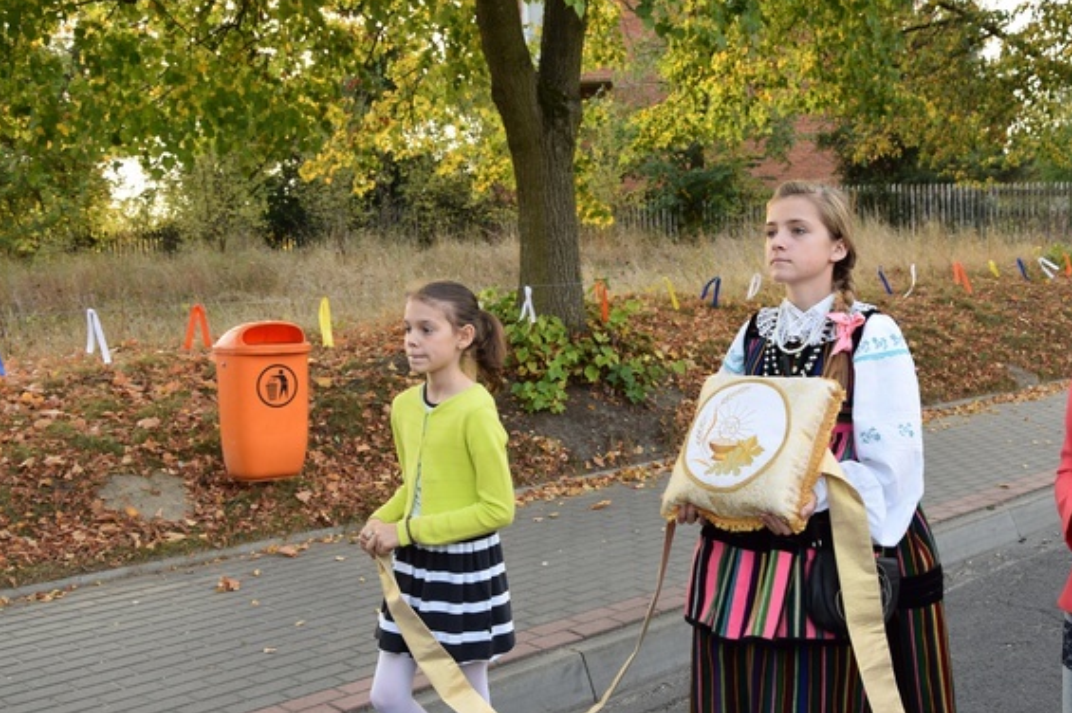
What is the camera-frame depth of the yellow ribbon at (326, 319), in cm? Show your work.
Edges: (323, 296), (328, 348)
Real size across the view ≈ 40.1 cm
Size in pixels = √((328 - 323)² + (348 - 296)²) = 52 px
Focal length ≈ 1260 px
Distance from the camera = focal length · real size / size in pixels = 1260 · 40.1 / 52 = 971.7 cm
